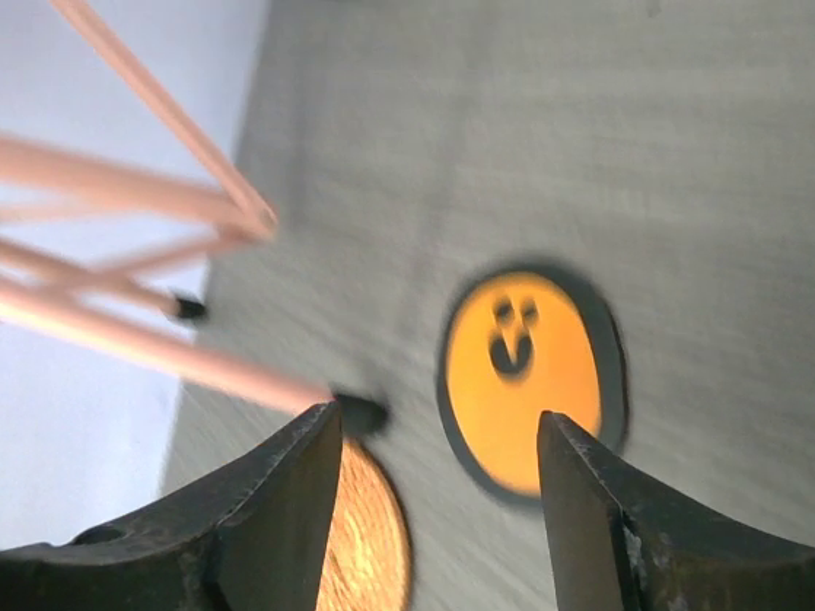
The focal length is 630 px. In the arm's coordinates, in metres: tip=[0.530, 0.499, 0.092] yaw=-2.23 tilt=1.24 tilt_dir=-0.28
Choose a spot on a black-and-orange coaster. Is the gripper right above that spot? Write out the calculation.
Black-and-orange coaster: pixel (531, 350)
Spot straight below the gripper: (600, 436)
Offset right in the picture ~ -0.025 m
Offset up in the picture ~ 0.030 m
Picture right, in the arm's axes = (cos(yaw), sin(yaw)) = (cos(-2.23), sin(-2.23)) = (-0.612, -0.790)
Picture up, in the arm's axes = (-sin(yaw), cos(yaw)) = (0.790, -0.612)
Move = offset right * picture right + offset up * picture up = -0.025 * (-0.612, -0.790) + 0.030 * (0.790, -0.612) = (0.039, 0.001) m
Target = tip + move = (0.530, 0.499) + (0.039, 0.001) = (0.569, 0.500) m
Length of the move = sqrt(0.039**2 + 0.001**2) = 0.039 m
Lined up (within 0.02 m)? 0.039 >= 0.02, so no
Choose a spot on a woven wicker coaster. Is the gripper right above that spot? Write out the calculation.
Woven wicker coaster: pixel (363, 586)
Spot straight below the gripper: (600, 436)
Offset right in the picture ~ -0.120 m
Offset up in the picture ~ -0.059 m
Picture right, in the arm's axes = (cos(yaw), sin(yaw)) = (cos(-2.23), sin(-2.23)) = (-0.612, -0.790)
Picture up, in the arm's axes = (-sin(yaw), cos(yaw)) = (0.790, -0.612)
Move = offset right * picture right + offset up * picture up = -0.120 * (-0.612, -0.790) + (-0.059) * (0.790, -0.612) = (0.027, 0.131) m
Target = tip + move = (0.530, 0.499) + (0.027, 0.131) = (0.557, 0.630) m
Length of the move = sqrt(0.027**2 + 0.131**2) = 0.134 m
Lined up (within 0.02 m)? 0.134 >= 0.02, so no
